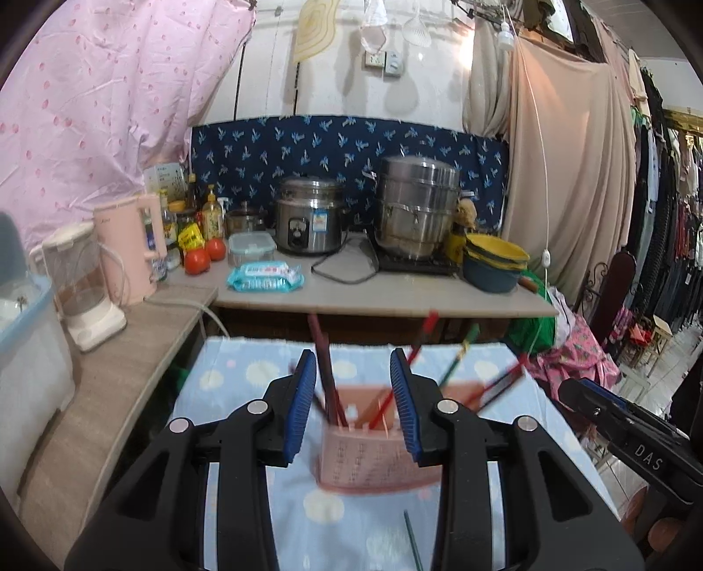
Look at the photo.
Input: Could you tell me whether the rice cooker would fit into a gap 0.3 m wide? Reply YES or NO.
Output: YES
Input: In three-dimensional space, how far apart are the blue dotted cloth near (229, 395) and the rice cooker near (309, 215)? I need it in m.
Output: About 0.617 m
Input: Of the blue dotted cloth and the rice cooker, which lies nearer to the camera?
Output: The blue dotted cloth
